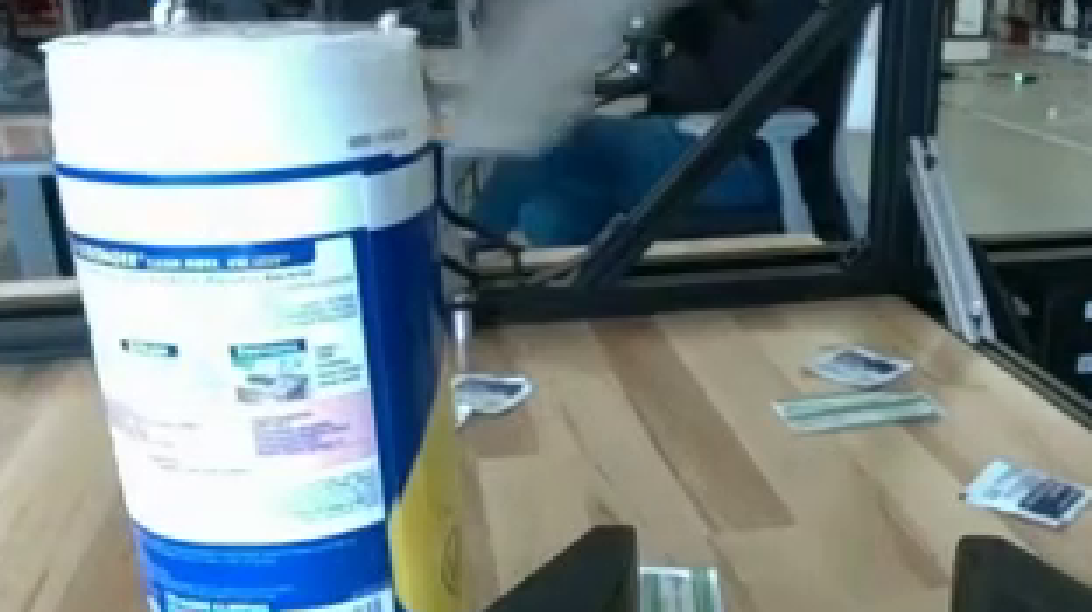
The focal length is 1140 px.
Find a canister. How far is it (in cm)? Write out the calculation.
Position in the image: (260, 351)
Opposite edges: (100, 390), (447, 348)
Apparent span = √((447 - 100)² + (390 - 348)²) = 350 px
Actual span ≈ 10.3 cm
Depth = focal length × actual span / apparent span = 1140 × 10.3 / 350 = 33.5 cm
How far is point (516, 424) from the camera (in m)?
0.62
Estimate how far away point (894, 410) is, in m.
0.65
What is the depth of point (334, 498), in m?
0.35
